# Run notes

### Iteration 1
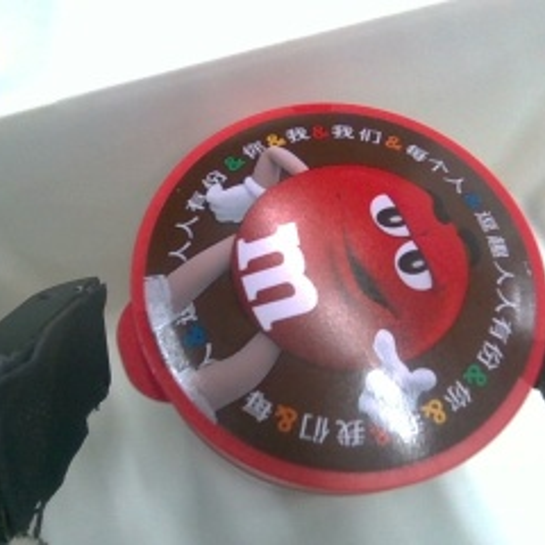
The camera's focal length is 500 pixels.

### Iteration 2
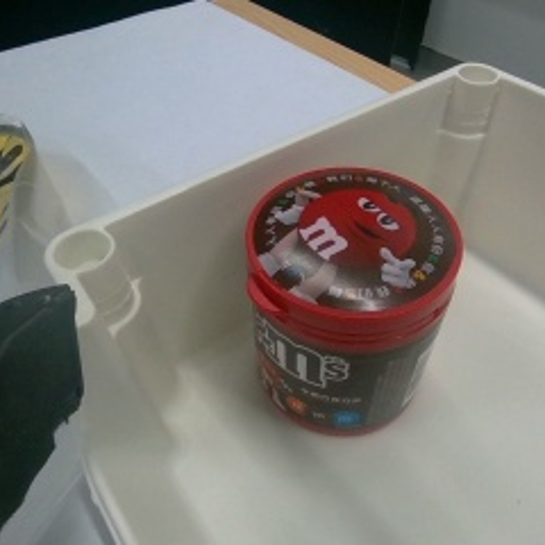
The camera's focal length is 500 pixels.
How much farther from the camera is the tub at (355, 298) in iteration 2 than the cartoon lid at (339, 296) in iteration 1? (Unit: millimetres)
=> 59mm
